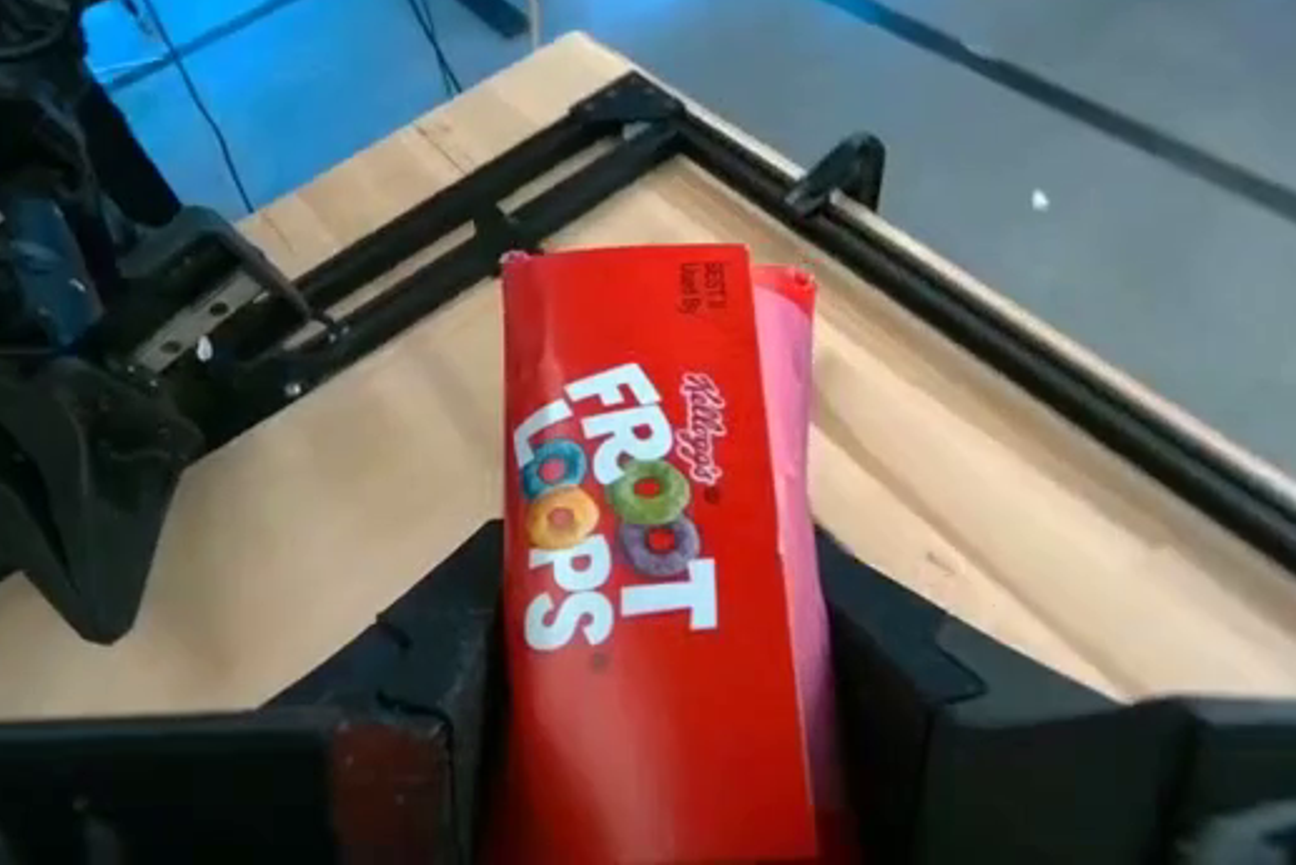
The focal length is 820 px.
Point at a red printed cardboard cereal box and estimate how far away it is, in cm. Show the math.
Pixel: (658, 728)
Endpoints: (507, 554), (775, 554)
Size in the image = 775 − 507 = 268 px
Actual size ≈ 2.5 cm
Distance = focal length × actual size ÷ size in the image = 820 × 2.5 ÷ 268 = 7.6 cm
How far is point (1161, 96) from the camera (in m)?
1.77
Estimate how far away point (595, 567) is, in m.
0.08
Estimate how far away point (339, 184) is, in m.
0.62
